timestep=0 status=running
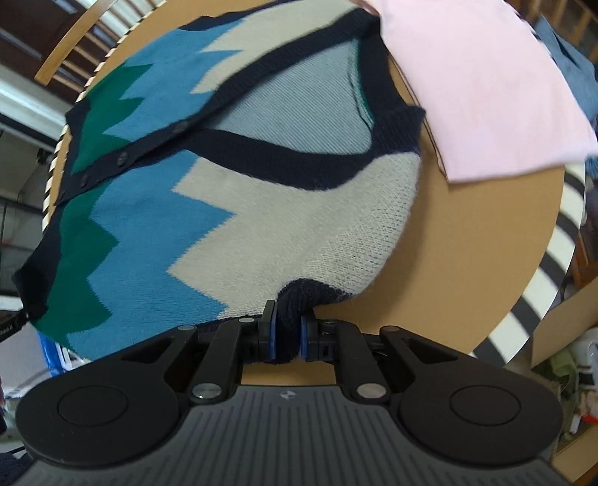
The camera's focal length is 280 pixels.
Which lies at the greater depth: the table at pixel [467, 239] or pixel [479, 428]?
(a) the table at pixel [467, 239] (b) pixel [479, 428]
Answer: a
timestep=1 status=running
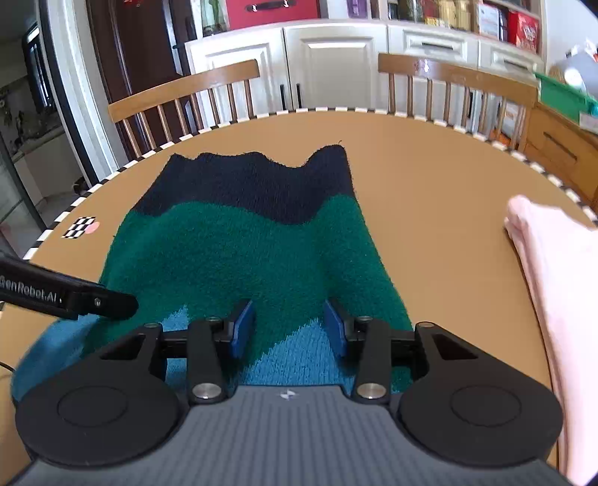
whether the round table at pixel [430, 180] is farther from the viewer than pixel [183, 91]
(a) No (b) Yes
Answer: a
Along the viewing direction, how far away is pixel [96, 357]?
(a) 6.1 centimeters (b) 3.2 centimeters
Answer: a
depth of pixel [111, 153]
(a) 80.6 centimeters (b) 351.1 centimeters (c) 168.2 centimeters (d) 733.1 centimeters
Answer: c
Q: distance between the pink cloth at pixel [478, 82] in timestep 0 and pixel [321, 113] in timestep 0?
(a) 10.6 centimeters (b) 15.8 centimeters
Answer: b
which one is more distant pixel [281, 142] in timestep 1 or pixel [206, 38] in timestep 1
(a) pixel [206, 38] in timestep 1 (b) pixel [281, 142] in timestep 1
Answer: a
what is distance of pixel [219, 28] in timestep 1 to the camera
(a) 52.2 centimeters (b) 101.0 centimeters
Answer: b
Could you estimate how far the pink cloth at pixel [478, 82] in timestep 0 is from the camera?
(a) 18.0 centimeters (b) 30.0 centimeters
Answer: a
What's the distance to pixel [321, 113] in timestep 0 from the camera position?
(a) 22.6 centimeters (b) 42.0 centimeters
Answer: a
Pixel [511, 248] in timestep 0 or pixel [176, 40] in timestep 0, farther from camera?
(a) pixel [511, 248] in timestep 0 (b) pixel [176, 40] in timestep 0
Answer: b
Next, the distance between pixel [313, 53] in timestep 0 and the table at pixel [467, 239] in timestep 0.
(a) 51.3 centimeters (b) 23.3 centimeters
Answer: b
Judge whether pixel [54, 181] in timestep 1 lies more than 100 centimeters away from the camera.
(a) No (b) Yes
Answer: b
